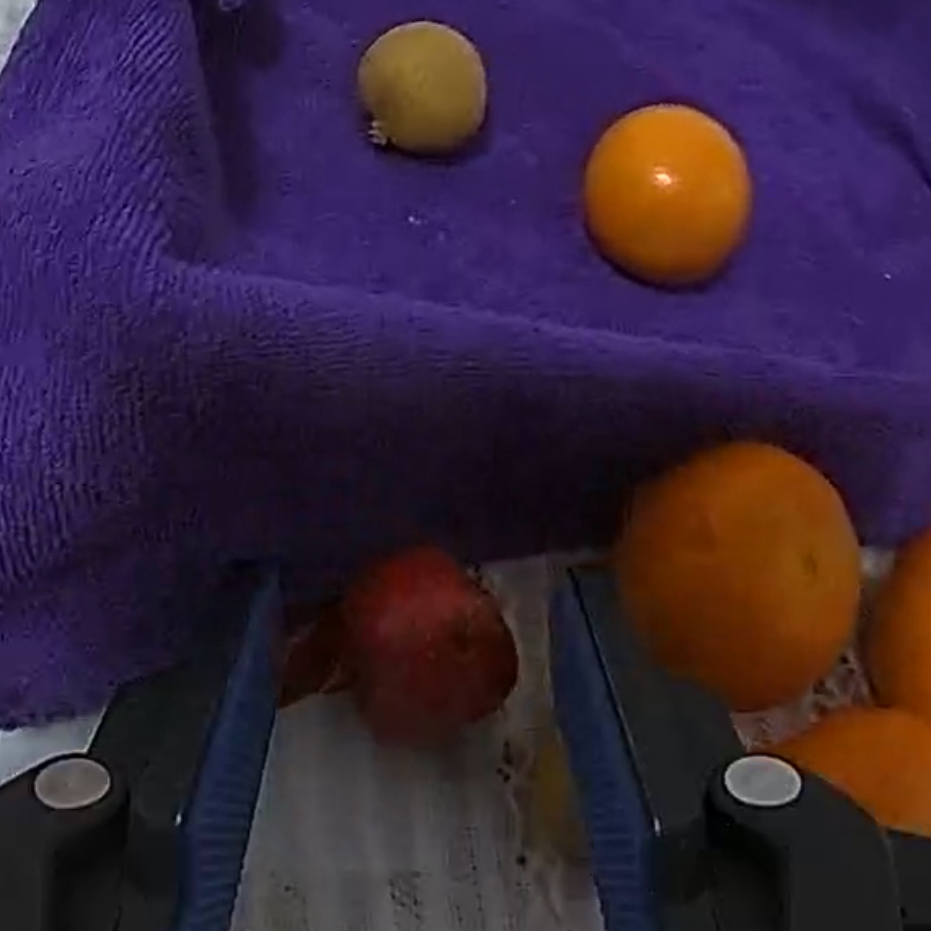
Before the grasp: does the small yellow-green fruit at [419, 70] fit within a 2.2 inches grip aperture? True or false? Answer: true
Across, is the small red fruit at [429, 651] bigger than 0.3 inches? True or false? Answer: true
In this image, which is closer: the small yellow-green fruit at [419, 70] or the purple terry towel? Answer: the purple terry towel
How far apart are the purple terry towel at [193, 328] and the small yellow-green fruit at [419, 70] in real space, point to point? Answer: 3.6 inches
